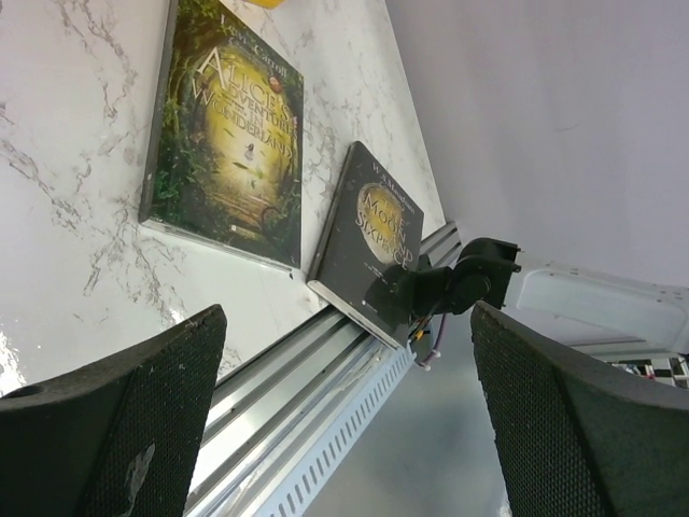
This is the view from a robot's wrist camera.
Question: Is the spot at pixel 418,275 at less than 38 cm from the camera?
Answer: No.

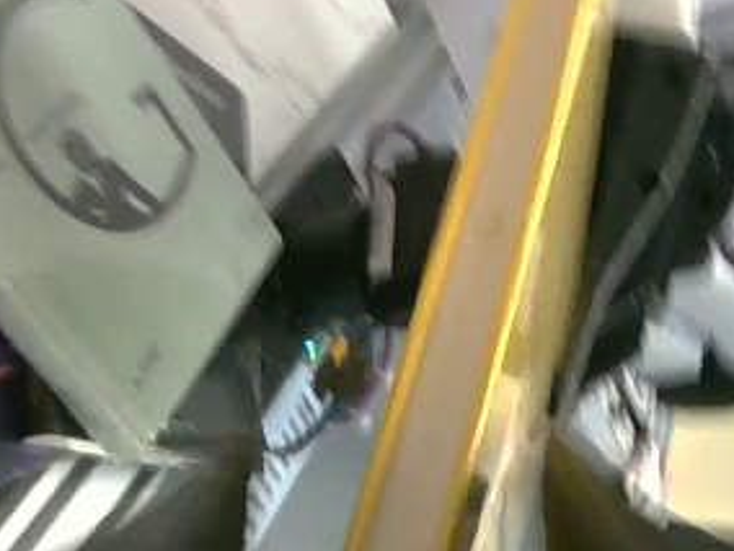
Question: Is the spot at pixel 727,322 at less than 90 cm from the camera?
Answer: Yes.

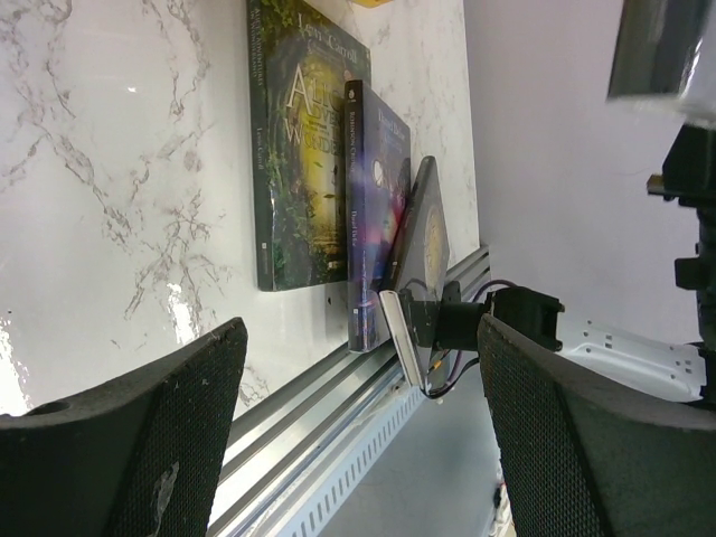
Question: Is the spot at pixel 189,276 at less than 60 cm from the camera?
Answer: Yes.

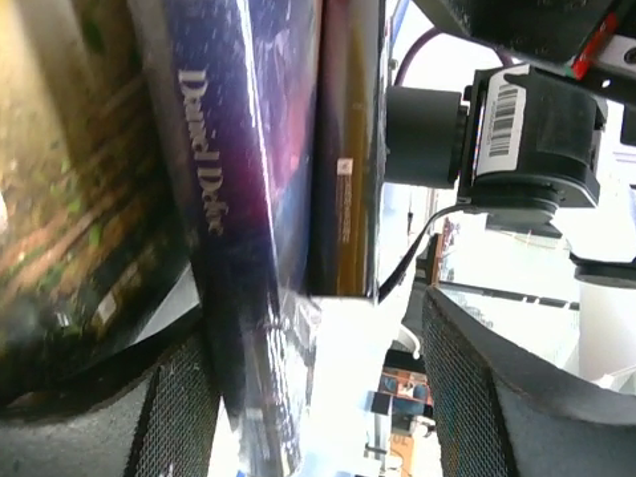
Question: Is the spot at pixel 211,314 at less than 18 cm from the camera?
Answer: Yes.

